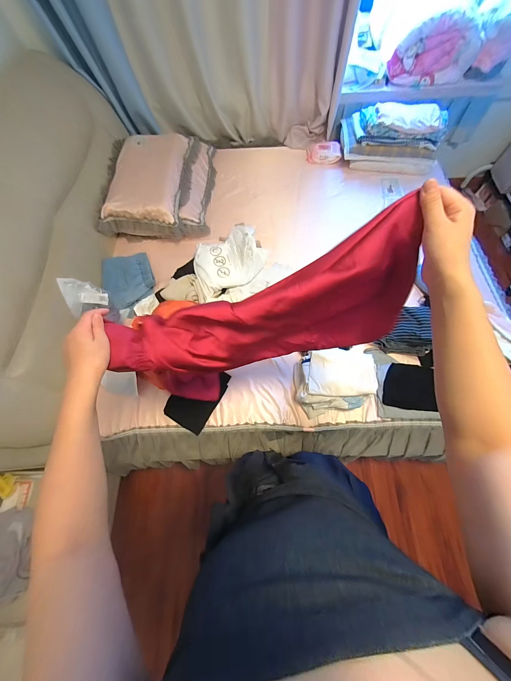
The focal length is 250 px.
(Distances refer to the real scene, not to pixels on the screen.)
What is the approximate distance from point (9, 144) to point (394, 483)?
223.2 cm

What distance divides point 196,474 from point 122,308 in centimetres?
97.0

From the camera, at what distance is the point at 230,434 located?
3.398ft

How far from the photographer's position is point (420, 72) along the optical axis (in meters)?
1.438

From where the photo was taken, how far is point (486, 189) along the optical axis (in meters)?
1.903

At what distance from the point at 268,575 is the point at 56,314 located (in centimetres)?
120.9

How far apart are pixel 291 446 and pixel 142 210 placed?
4.268ft

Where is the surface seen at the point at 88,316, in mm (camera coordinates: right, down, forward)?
(-288, -42, 435)

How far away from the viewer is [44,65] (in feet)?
3.588

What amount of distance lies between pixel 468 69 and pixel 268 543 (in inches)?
96.55

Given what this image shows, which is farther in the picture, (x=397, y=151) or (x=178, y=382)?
(x=397, y=151)

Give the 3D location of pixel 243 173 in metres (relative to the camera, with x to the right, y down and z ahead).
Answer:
(-0.076, -1.066, 1.612)

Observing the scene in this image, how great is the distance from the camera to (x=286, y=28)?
4.037 ft

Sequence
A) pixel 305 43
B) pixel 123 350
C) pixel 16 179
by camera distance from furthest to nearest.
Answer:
pixel 305 43 > pixel 16 179 > pixel 123 350

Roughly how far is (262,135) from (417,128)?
88.7cm

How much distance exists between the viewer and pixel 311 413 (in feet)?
3.282

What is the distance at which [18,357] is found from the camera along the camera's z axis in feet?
3.065

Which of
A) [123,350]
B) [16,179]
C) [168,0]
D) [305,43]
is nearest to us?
[123,350]

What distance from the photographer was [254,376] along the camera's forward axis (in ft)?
3.543

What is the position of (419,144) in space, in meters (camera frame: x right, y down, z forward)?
(0.910, -1.090, 1.400)

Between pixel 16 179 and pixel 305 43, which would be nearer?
pixel 16 179

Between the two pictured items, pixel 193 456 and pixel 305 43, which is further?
pixel 305 43

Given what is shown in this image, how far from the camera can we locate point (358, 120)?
141.1 centimetres
